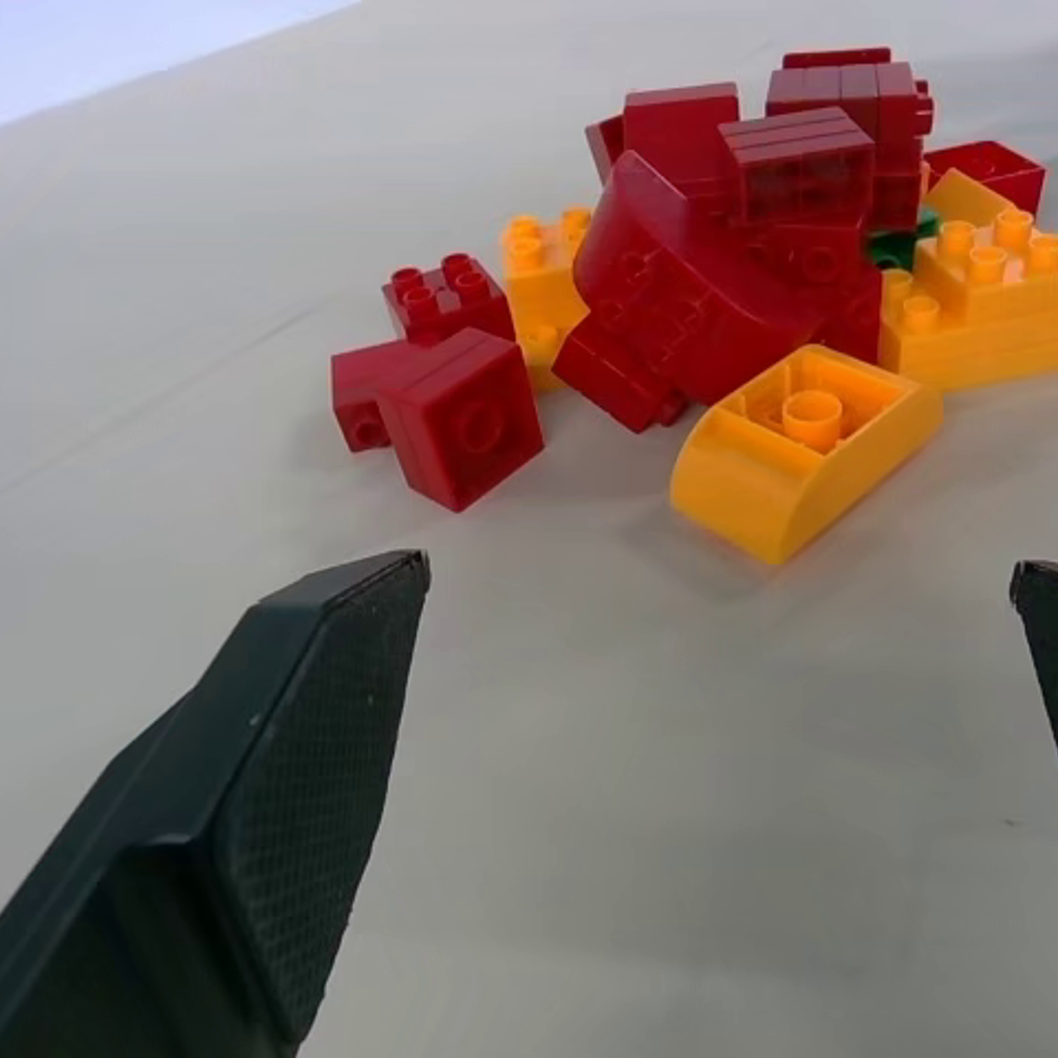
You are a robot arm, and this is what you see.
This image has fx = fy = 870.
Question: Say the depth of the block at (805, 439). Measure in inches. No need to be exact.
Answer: 7 inches

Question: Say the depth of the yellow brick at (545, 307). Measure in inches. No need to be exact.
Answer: 9 inches

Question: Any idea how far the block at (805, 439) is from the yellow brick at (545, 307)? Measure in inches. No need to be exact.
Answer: 3 inches

